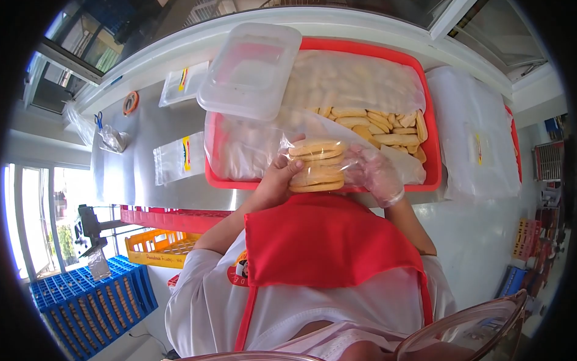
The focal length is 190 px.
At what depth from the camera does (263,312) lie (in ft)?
0.521

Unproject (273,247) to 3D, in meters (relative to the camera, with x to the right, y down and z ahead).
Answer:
(-0.019, 0.083, 0.222)

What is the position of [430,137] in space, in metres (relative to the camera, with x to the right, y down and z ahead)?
(0.397, -0.120, 0.400)

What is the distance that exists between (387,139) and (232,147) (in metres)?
0.387

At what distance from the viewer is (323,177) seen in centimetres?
32.0

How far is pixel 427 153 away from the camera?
0.419m

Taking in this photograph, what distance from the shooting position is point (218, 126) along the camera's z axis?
42.1 centimetres

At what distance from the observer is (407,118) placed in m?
0.424

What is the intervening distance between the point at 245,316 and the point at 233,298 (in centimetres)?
2.7

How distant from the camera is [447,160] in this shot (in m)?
0.416

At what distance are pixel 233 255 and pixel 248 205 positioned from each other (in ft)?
0.387

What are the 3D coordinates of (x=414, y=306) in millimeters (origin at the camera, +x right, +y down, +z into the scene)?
(150, 150, 145)

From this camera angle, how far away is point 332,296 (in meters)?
0.172

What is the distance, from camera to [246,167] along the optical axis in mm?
424

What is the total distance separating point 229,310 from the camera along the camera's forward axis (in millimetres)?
160

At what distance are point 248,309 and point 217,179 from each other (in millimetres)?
323
